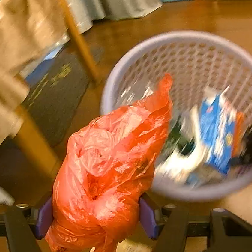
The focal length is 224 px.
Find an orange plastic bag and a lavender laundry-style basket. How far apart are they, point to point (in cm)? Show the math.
Orange plastic bag: at (107, 167), depth ≈ 13.1 cm
Lavender laundry-style basket: at (188, 36), depth ≈ 27.6 cm
Gap across the image ≈ 20.9 cm
Depth gap = 27.6 − 13.1 = 14.5 cm
Distance = √(gap across the image² + depth gap²) = √(20.9² + 14.5²) = 25.4 cm
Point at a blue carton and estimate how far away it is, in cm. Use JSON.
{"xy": [217, 128], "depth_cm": 27.1}
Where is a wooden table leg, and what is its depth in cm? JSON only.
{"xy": [81, 47], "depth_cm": 63.4}
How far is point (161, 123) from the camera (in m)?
0.136
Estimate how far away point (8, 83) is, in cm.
28.7
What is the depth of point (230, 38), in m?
0.702
